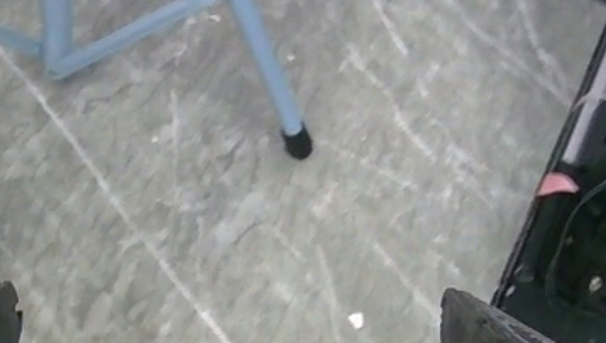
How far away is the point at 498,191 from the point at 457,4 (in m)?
0.196

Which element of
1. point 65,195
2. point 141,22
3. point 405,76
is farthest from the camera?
point 405,76

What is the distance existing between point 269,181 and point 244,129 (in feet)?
0.151

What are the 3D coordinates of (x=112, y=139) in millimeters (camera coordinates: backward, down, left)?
(-492, -22, 130)

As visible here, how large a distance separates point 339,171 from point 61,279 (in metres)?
0.206

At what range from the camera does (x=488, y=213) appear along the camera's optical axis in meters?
0.537

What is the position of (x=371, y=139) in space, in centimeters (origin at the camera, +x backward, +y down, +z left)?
(-54.9, -2.3, -5.0)

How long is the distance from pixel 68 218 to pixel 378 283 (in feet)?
0.668

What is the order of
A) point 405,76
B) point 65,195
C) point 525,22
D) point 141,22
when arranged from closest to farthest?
point 141,22, point 65,195, point 405,76, point 525,22

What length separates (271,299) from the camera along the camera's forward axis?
0.455 metres

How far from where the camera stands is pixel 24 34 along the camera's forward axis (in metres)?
0.507

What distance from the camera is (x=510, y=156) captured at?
1.882 feet

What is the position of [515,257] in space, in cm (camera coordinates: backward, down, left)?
(-52.0, 6.1, -14.8)

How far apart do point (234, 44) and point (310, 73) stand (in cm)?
6.3

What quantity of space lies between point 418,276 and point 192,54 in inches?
9.17

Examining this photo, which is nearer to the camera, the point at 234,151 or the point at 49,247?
the point at 49,247

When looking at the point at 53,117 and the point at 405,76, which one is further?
the point at 405,76

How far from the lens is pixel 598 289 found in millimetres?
506

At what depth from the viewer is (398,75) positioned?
592 millimetres

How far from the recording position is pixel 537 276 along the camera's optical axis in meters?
0.510

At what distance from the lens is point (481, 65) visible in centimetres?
62.3

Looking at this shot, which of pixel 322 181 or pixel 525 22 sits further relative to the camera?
pixel 525 22

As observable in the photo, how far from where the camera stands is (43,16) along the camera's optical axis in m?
0.439
